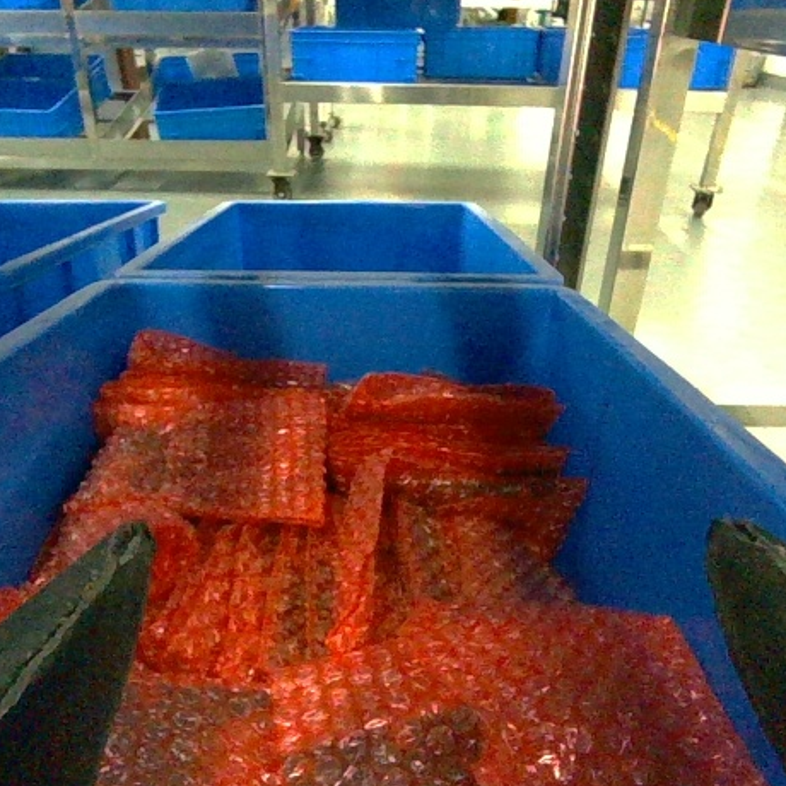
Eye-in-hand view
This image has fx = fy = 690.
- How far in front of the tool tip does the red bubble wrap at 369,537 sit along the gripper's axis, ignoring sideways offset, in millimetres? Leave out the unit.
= 173
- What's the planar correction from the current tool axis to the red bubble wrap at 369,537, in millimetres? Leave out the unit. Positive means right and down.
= (-9, 151)
